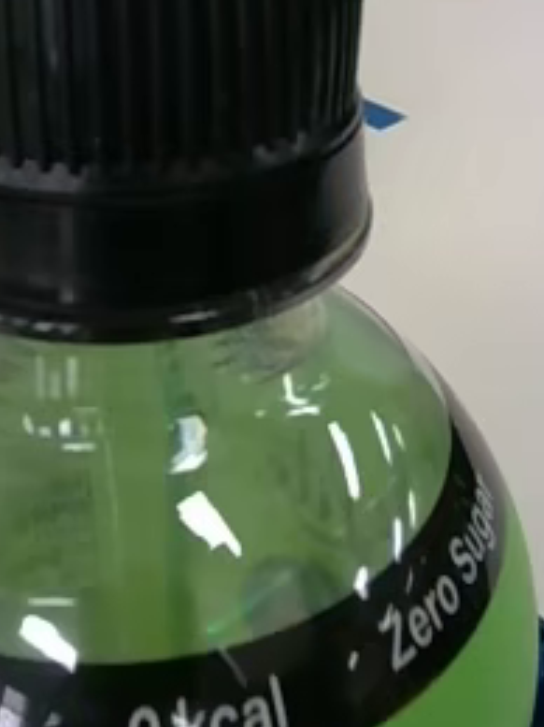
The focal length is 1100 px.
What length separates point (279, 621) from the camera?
0.278 ft

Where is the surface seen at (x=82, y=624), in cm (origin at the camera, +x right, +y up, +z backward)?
(-1.4, -1.9, -8.2)

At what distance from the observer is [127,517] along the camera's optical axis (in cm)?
8.3

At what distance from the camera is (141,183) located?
2.92 inches

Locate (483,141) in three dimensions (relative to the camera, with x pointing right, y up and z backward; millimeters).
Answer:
(92, 97, -485)

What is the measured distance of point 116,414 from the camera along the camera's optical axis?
8.4 centimetres

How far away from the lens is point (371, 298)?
391 millimetres

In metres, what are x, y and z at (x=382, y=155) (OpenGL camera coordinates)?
(0.047, 0.089, -0.472)

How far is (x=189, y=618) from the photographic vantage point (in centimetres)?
8.3

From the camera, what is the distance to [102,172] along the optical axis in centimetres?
7.3

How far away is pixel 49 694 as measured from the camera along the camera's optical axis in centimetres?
8.0

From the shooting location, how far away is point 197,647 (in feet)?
0.270
